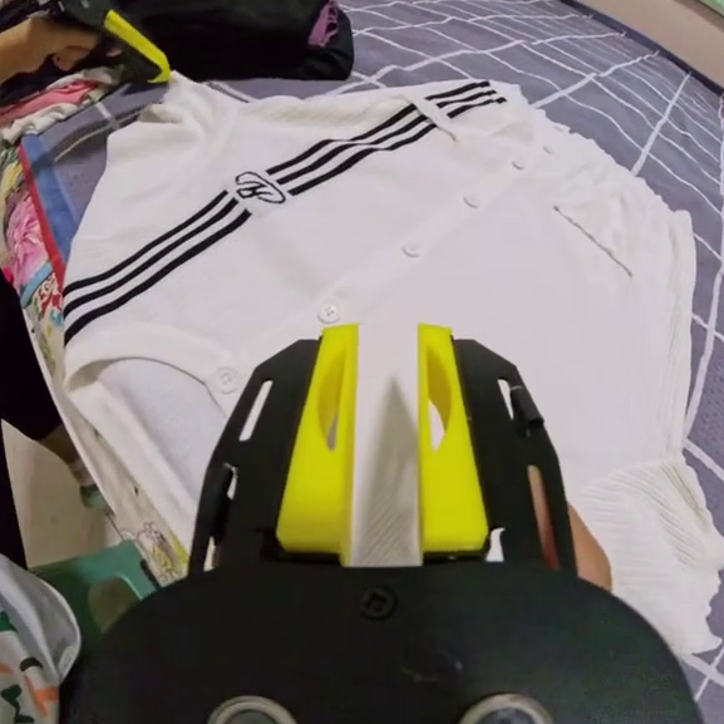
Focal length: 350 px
When the surface at (592, 218) and the surface at (208, 240) are compared by camera distance, the farther is the surface at (592, 218).
How much farther the surface at (310, 127) is than the surface at (481, 510) from the camera: 11.1 inches.
From where the picture was taken, the surface at (515, 168) is about 13.0 inches away.
From the camera's viewpoint, the farther of the surface at (581, 134) and the surface at (203, 324) is the surface at (581, 134).
